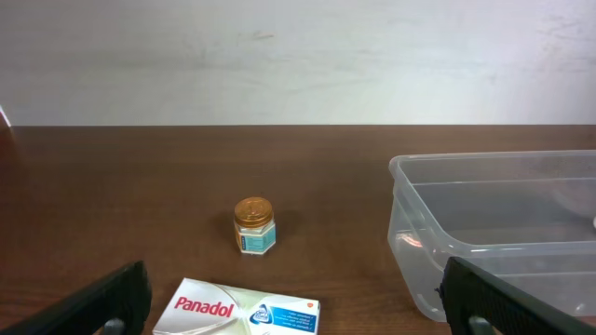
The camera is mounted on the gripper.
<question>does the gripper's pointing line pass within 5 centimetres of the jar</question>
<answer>no</answer>
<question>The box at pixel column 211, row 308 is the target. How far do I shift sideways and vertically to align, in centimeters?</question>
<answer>To line the gripper up with the box at pixel column 211, row 308, it should move 6.8 centimetres left and 13.2 centimetres down.</answer>
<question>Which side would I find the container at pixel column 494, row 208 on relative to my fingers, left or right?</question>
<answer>The container at pixel column 494, row 208 lies to the gripper's right.</answer>
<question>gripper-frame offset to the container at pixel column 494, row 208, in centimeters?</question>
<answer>In the end effector's own frame, reaching the container at pixel column 494, row 208 takes a move of 22.9 centimetres right, 12.5 centimetres down and 22.5 centimetres forward.</answer>
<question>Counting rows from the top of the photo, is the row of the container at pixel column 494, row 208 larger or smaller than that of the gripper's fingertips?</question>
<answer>The row number is smaller for the container at pixel column 494, row 208.</answer>
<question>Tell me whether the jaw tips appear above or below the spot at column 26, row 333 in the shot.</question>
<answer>The jaw tips appear above the spot at column 26, row 333 in the shot.</answer>
